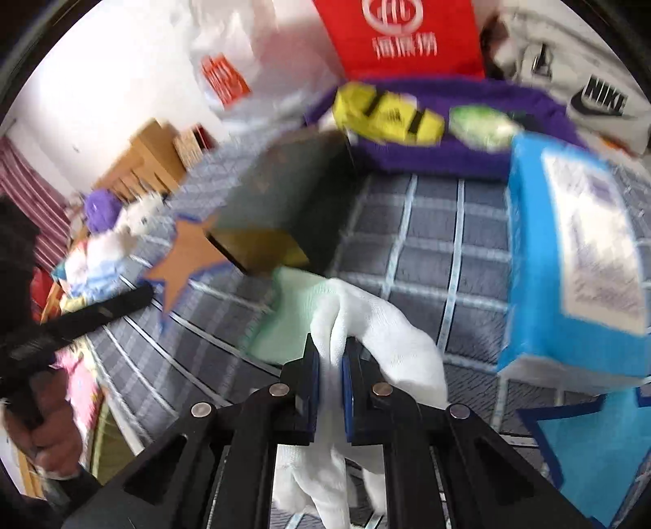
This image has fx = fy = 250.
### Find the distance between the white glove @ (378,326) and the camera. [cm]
10.4

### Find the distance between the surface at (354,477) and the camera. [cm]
10.7

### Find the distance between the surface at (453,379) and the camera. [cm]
11.8

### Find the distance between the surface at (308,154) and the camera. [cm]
16.7

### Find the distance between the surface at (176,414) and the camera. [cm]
15.7

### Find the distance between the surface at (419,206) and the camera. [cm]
18.7

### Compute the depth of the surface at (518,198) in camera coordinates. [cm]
12.1

